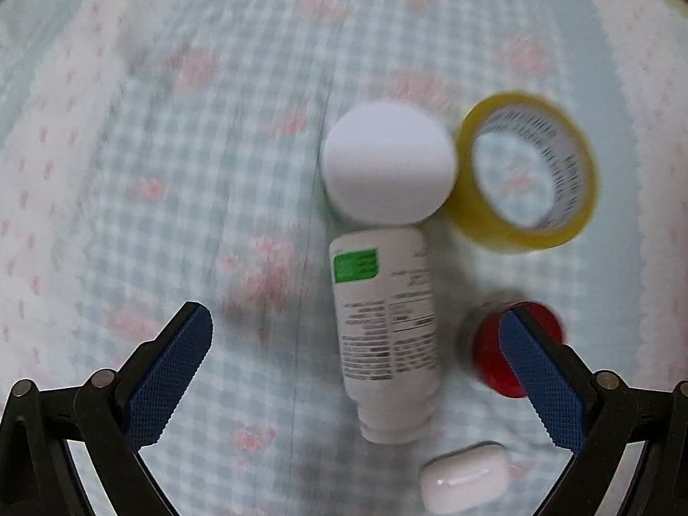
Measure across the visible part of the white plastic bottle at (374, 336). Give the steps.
Physical span ≈ 4.8 cm
Edges: (338, 341), (436, 330)
Apparent span = sqrt((436 - 338)^2 + (341 - 330)^2) = 99 px
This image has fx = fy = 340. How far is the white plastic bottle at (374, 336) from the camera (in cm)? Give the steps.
Distance from the camera = focal length * physical span / apparent span = 340 * 4.8 / 99 = 16.5 cm
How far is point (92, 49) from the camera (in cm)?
23.0
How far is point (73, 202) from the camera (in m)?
0.199
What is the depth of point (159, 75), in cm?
22.5
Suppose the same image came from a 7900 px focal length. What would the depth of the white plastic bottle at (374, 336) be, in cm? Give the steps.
Distance from the camera = focal length * physical span / apparent span = 7900 * 4.8 / 99 = 383.0 cm
